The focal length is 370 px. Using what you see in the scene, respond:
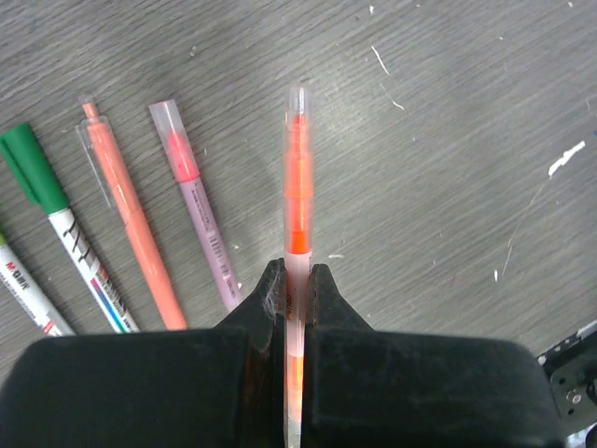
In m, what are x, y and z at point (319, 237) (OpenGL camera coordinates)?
(0.012, -0.007, -0.219)

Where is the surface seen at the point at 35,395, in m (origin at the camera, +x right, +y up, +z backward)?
(-0.023, -0.015, -0.032)

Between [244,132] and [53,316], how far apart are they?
0.458ft

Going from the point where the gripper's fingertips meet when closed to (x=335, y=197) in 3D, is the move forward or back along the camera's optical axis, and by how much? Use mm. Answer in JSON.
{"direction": "forward", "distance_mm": 64}

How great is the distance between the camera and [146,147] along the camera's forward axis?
183mm

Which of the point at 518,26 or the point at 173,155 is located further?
the point at 518,26

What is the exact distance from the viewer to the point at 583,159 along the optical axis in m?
0.247

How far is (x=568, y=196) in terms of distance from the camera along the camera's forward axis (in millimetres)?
253

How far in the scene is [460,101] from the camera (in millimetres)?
213

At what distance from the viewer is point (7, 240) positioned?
0.180 metres

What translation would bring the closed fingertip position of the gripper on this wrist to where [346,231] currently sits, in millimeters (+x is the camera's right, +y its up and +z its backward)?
(31, 14, -73)

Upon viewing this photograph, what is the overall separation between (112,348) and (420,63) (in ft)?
0.700

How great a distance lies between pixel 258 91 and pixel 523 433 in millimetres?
183

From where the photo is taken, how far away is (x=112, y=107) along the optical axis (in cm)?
17.4

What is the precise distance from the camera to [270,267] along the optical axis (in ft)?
0.445

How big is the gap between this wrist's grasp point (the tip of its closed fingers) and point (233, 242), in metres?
0.069

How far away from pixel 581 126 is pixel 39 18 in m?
0.311

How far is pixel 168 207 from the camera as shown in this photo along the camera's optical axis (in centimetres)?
19.4

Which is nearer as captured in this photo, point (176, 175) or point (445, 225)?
point (176, 175)

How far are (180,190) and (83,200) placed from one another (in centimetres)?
4.8

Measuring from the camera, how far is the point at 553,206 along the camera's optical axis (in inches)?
9.97

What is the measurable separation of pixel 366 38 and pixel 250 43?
0.061 meters

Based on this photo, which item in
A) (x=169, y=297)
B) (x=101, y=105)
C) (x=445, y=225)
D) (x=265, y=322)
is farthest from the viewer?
(x=445, y=225)

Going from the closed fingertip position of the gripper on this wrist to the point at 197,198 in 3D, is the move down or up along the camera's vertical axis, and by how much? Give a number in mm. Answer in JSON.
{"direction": "up", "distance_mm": 31}

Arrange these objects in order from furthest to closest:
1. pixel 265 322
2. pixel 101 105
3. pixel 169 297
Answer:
pixel 169 297 → pixel 101 105 → pixel 265 322

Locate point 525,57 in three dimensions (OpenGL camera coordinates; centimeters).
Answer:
(13.5, 10.0, -21.5)

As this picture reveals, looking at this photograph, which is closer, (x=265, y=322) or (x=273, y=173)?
(x=265, y=322)
